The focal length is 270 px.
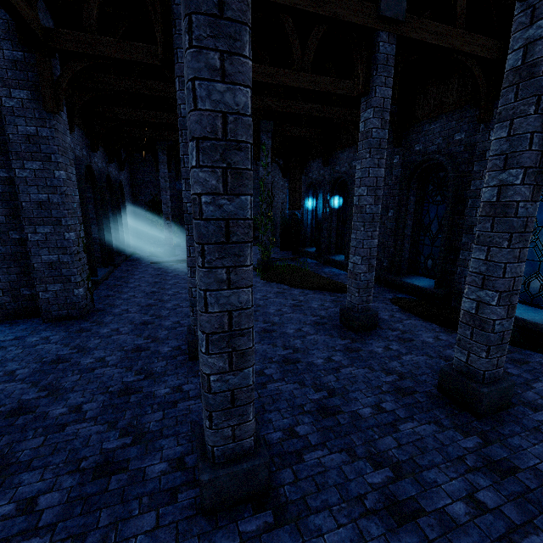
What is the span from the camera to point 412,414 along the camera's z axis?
4.16 metres

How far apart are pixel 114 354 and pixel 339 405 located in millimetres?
4736

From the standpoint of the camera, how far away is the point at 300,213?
60.3 ft

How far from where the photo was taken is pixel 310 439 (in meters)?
3.69

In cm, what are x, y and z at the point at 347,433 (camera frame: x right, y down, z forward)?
(106, 227, 381)

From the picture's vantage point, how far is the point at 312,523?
8.89 feet

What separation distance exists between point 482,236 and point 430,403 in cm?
273

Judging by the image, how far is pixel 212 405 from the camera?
8.61 feet

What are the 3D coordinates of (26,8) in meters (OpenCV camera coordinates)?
(-4.82, -5.17, 5.34)

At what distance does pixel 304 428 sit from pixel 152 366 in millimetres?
3247

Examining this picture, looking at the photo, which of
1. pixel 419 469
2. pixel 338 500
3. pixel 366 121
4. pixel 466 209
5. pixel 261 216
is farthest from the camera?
pixel 261 216

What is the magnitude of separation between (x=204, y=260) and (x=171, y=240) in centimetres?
1700

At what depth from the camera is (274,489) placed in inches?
119

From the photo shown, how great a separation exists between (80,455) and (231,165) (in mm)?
4021

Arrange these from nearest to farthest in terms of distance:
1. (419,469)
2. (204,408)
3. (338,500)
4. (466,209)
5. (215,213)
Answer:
(215,213) < (204,408) < (338,500) < (419,469) < (466,209)

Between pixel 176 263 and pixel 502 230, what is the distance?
1471 centimetres

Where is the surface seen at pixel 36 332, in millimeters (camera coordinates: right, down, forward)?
(-5930, 1534, 6863)

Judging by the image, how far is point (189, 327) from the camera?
5.99m

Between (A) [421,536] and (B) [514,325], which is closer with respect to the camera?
(A) [421,536]

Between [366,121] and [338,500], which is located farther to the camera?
[366,121]

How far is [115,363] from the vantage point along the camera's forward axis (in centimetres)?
549

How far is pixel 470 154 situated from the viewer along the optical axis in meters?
7.57

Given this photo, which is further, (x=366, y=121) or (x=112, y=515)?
(x=366, y=121)
